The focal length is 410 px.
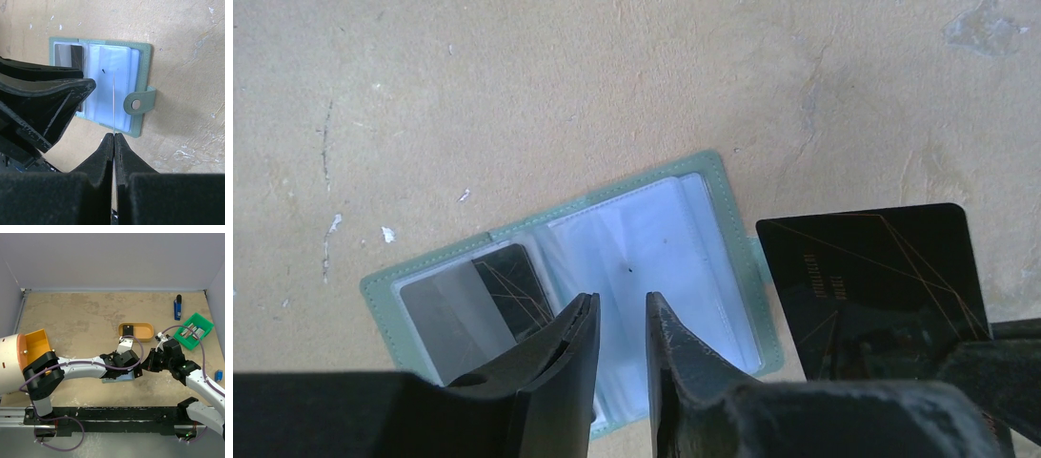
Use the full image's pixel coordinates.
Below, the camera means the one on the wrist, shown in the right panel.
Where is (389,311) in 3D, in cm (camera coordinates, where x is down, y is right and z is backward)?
(3.3, -10.6, -16.9)

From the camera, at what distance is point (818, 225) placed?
0.112 meters

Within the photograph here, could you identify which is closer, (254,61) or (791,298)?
(791,298)

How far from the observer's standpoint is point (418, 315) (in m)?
0.167

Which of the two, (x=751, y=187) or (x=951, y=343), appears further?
(x=751, y=187)

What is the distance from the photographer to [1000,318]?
19.3 cm

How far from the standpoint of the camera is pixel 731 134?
175 mm

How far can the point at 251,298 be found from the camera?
17.2 centimetres

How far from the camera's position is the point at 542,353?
0.087m

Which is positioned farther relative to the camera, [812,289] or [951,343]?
[812,289]

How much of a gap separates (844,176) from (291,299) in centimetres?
24.5

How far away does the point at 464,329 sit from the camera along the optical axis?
0.168 meters

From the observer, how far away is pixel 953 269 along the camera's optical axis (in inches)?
3.66

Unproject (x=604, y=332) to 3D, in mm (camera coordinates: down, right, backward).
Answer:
(42, -17, -175)

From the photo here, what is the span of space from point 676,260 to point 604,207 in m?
0.037

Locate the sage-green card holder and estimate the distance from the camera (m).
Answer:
(729, 205), 0.174 m

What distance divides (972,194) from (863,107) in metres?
0.066

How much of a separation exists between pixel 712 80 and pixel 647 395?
13.9 centimetres
